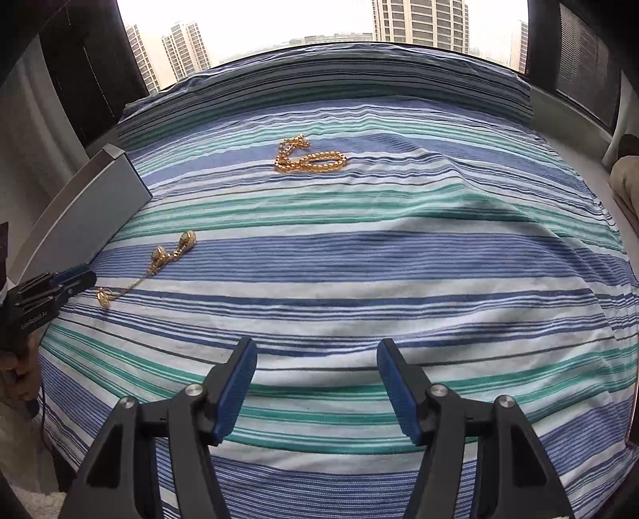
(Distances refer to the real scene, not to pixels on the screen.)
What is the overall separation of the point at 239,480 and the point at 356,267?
187 mm

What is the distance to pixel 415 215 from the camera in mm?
212

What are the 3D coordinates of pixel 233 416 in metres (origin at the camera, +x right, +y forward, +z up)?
(-0.032, 0.078, -0.054)

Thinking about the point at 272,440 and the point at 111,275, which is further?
the point at 111,275

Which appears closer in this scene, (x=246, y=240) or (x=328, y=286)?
(x=328, y=286)

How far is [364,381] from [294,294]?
0.085 m

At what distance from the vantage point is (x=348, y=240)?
21.2cm

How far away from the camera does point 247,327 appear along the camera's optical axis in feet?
0.597

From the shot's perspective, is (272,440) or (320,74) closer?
(272,440)

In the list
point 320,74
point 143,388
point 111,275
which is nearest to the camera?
point 143,388

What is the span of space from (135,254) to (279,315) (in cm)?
22.7

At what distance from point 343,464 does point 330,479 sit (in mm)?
14

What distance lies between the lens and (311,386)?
151 mm

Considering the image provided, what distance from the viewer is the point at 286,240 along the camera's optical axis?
0.226m

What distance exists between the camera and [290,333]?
17.5cm

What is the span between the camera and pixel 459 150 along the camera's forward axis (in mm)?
281

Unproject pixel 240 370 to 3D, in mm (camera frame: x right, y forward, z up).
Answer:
(-31, 93, -39)

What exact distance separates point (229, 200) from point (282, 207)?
0.076 meters

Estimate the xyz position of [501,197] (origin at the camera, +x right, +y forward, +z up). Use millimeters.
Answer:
(223, 224, 94)

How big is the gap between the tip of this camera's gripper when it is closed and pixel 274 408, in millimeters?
63

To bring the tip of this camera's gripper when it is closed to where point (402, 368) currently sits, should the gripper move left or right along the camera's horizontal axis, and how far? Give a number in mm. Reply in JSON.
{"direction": "right", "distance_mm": 34}

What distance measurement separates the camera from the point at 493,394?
0.408ft

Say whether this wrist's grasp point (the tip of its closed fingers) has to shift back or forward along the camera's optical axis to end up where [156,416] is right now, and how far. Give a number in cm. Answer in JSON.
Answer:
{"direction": "back", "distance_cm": 6.7}

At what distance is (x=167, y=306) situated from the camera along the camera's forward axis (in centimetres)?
20.4

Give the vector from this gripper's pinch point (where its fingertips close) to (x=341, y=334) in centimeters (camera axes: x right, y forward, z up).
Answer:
(1.7, 4.0, -0.5)

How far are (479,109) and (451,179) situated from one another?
0.386 meters

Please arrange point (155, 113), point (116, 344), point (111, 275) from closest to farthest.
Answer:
point (116, 344) < point (111, 275) < point (155, 113)
